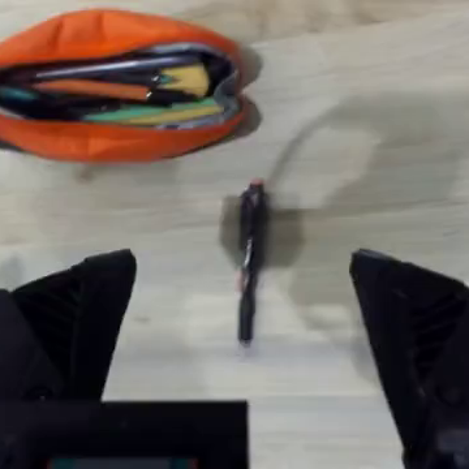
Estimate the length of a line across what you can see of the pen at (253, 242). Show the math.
Real size ≈ 12.9 cm
Edge pixels: (252, 339), (254, 180)
Size in pixels = sqrt((254 - 252)^2 + (339 - 180)^2) = 159 px
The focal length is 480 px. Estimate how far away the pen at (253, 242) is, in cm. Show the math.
Distance = focal length * real size / size in pixels = 480 * 12.9 / 159 = 38.9 cm
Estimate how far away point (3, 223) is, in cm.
41.7
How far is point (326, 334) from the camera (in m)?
0.376
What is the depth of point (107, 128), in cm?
30.8
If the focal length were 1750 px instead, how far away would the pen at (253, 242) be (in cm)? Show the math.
Distance = focal length * real size / size in pixels = 1750 * 12.9 / 159 = 142.0 cm
